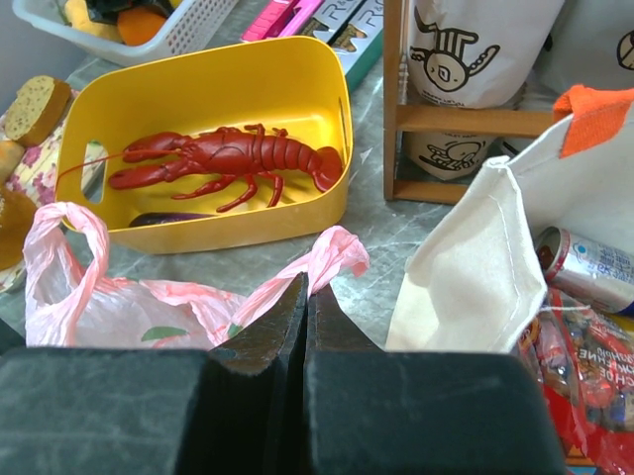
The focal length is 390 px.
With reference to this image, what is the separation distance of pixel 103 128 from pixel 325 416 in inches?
21.08

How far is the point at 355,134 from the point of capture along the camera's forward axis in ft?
1.677

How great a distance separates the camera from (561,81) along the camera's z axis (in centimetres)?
29.4

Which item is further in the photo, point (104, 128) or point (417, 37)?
point (104, 128)

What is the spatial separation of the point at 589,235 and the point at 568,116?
0.170m

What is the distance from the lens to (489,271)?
0.740 ft

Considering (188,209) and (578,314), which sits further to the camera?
(188,209)

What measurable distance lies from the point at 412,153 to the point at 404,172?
3.3 cm

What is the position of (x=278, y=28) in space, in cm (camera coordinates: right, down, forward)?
(-6.5, -29.7, 55.3)

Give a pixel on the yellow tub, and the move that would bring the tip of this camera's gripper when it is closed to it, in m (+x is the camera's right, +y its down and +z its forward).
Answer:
(198, 99), offset (-0.155, -0.192, 0.345)

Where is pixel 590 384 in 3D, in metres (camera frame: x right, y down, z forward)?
(0.182, 0.102, 0.263)

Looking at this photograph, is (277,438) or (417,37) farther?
(417,37)

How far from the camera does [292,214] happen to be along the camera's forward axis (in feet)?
1.271

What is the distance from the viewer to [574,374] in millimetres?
251

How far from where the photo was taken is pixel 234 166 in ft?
1.477

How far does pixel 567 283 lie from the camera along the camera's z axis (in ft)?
1.022

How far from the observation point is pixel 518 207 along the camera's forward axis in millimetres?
184

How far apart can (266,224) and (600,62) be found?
1.010ft
